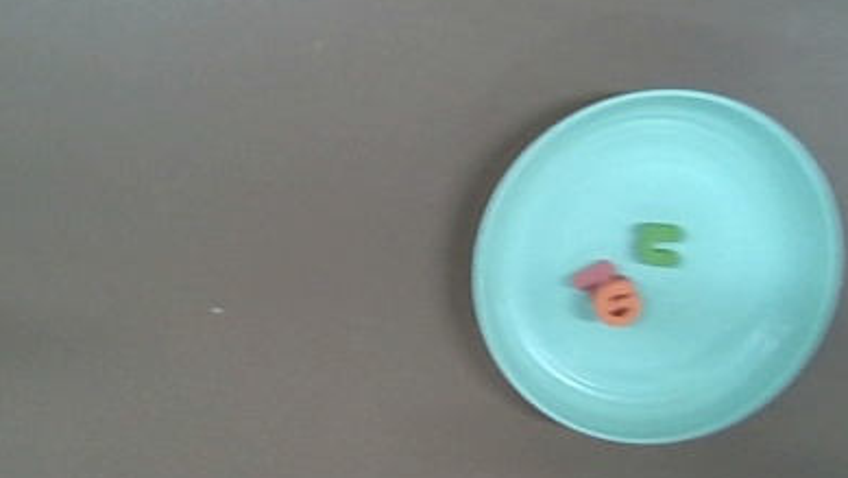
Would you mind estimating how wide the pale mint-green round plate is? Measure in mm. 199 mm or so.
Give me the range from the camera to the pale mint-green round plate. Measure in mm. Its depth is about 486 mm.
